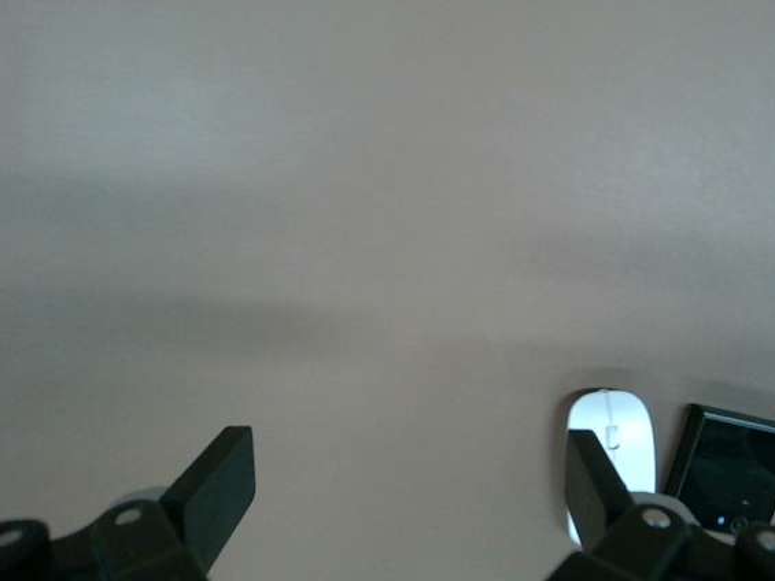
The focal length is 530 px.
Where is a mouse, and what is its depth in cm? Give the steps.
Position in the image: (613, 415)
Edge pixels: (584, 395), (655, 466)
Size in pixels = sqrt((655 - 584)^2 + (466 - 395)^2) = 100 px
Actual size ≈ 6.4 cm
Distance = focal length * actual size / size in pixels = 530 * 6.4 / 100 = 33.9 cm
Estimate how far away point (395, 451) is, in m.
0.361
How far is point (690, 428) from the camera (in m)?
0.358
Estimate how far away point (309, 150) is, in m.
0.333
